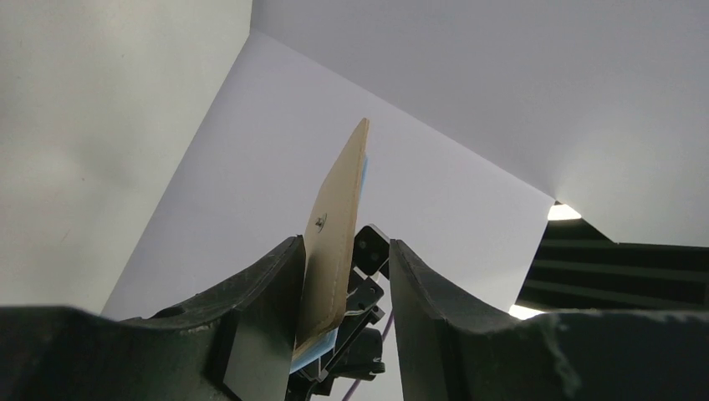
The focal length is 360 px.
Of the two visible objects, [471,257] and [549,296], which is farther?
[549,296]

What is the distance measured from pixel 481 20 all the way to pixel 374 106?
359 mm

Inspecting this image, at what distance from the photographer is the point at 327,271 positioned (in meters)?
0.120

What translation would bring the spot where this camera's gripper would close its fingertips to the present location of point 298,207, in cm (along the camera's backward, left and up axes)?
(-64.1, 12.9, 1.0)

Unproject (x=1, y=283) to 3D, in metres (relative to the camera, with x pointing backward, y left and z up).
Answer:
(-0.295, 0.294, -0.065)

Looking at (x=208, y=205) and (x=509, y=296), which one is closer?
(x=208, y=205)

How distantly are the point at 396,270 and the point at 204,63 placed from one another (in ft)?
1.865

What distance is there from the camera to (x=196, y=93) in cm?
58.9

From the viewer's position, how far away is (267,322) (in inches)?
3.52

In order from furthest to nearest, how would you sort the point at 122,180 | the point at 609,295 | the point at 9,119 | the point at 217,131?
the point at 609,295 → the point at 217,131 → the point at 122,180 → the point at 9,119

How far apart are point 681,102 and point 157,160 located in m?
0.812

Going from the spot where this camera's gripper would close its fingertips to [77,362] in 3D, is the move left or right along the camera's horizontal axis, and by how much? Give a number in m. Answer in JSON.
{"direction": "left", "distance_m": 0.023}

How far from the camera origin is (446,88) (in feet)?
2.453

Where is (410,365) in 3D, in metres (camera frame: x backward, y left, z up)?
(-0.079, -0.011, -0.035)

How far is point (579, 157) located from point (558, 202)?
0.263 m

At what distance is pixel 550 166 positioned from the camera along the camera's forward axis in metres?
0.860

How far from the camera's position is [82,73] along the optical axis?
275 millimetres

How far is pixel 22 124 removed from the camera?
237 mm

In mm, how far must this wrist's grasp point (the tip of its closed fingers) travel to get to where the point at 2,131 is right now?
238

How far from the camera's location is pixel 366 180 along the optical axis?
2.802ft

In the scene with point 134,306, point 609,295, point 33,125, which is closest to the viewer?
point 33,125

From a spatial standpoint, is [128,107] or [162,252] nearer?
[128,107]

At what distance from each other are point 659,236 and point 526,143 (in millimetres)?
510

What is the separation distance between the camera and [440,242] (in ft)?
2.957

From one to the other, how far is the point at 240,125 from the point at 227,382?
76.9cm

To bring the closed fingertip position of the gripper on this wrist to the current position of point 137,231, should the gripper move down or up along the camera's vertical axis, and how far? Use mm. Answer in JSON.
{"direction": "down", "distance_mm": 31}

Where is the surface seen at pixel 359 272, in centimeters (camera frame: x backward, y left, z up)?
(-37.1, 0.0, -6.9)
